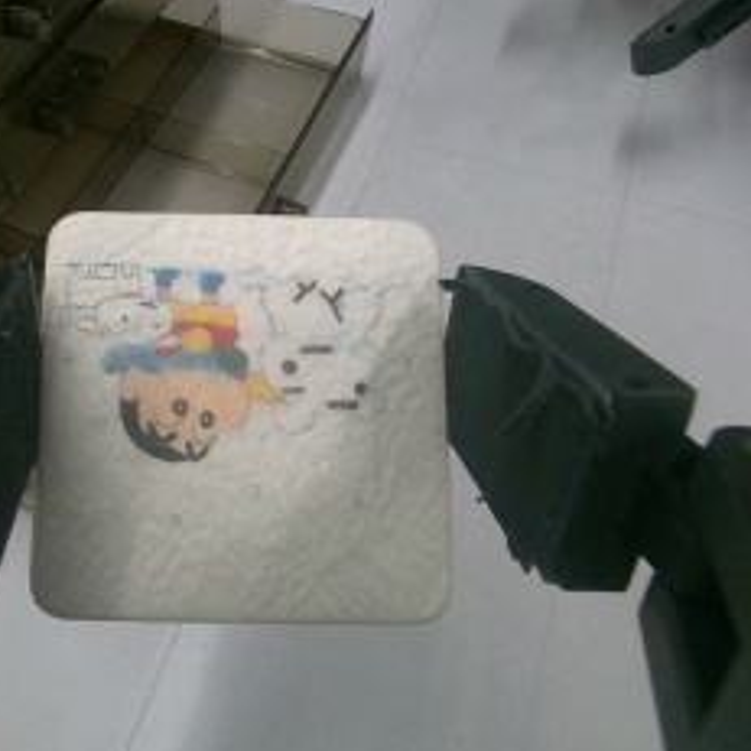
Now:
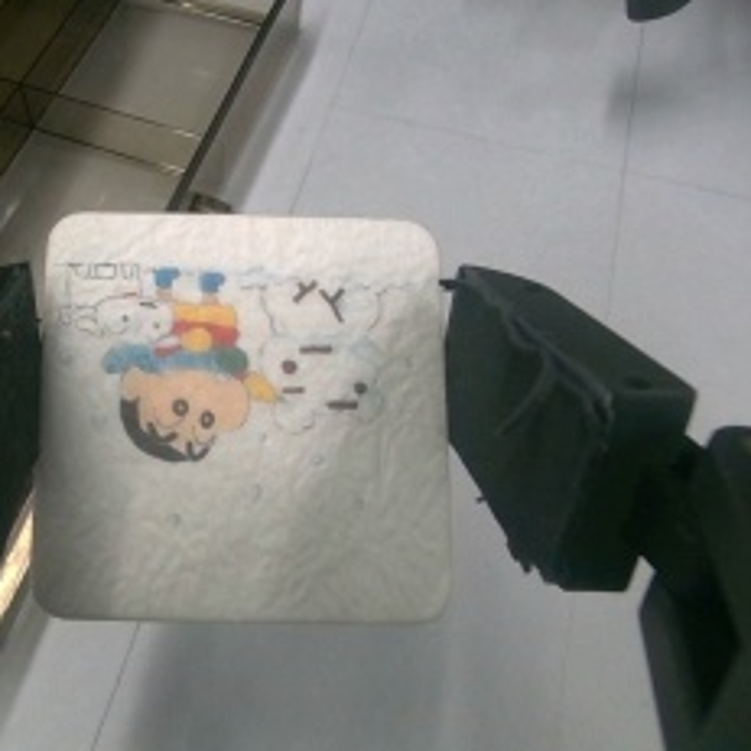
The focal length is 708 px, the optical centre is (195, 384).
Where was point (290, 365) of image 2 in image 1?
moved
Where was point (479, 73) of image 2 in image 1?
[508, 116]
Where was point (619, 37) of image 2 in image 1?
[626, 90]
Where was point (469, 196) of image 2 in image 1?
[496, 212]
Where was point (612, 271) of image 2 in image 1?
[612, 273]
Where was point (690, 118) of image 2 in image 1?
[684, 157]
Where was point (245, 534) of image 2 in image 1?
moved
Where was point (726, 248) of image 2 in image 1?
[707, 260]
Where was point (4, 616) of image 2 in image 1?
hidden
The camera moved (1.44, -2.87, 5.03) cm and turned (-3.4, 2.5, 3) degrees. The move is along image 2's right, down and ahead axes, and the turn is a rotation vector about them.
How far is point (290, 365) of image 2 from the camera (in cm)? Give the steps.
Same point in image 1: it moved, so can't triangulate
Estimated depth ≈ 8.9 cm
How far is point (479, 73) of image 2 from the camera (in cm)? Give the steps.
Same point in image 1: (508, 116)
Lens distortion: small
Without the rotation = (508, 116) rotated by (3.4, -2.5, -3) degrees = (464, 57)
Disparity in y = 57 − 73 = -16 px
Pixels from centre = 57 − 384 = -327 px
Depth = (focal length × move down − pixels from centre × move ahead) ÷ disparity = (708 × (-2.87) − (-327) × 5.03) ÷ (-16) = (-2031.96 − (-1644.81)) ÷ (-16) = -387.15 ÷ (-16) = 24.2 cm
